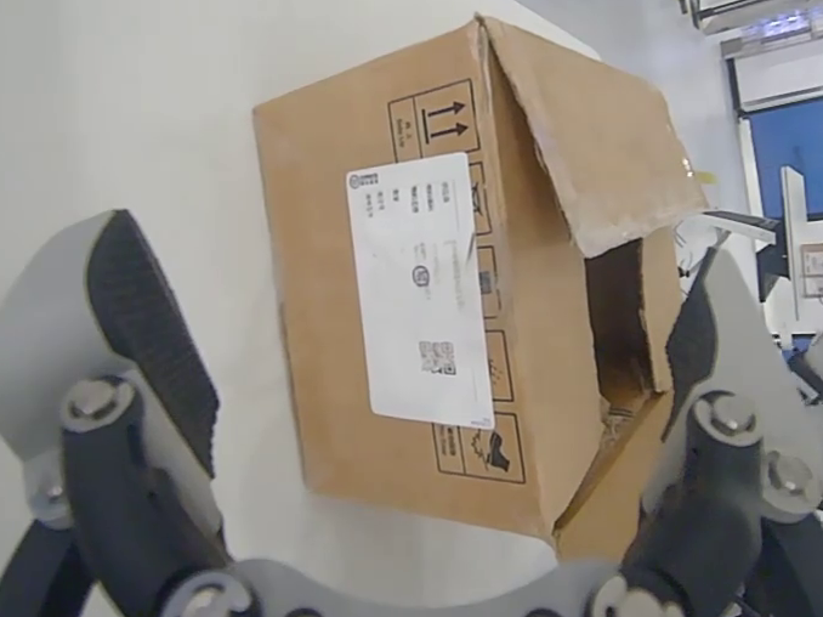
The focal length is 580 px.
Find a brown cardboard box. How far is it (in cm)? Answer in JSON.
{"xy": [566, 151], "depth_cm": 28.9}
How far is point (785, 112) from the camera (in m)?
5.189
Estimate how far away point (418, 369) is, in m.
0.303
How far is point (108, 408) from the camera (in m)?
0.084
